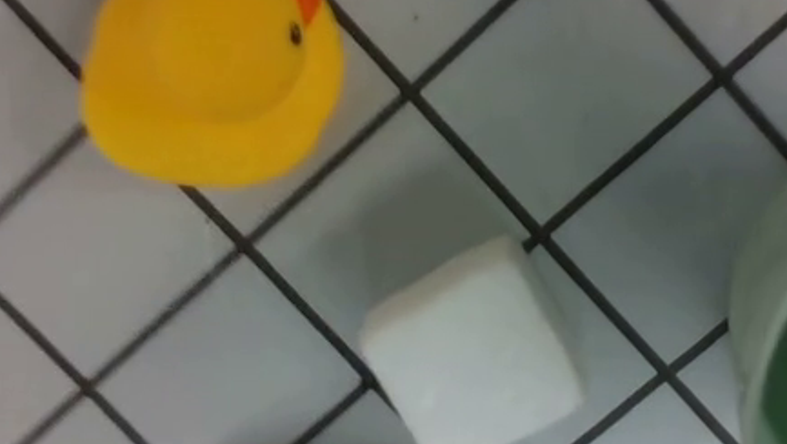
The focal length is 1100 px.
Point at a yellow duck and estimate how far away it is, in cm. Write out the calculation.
Location: (211, 80)
Edge pixels: (84, 63), (342, 63)
Size in the image = 342 - 84 = 258 px
Actual size ≈ 4.8 cm
Depth = focal length · actual size / size in the image = 1100 · 4.8 / 258 = 20.5 cm
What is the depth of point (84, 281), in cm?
24.2
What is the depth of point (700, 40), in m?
0.227
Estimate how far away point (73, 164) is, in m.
0.238
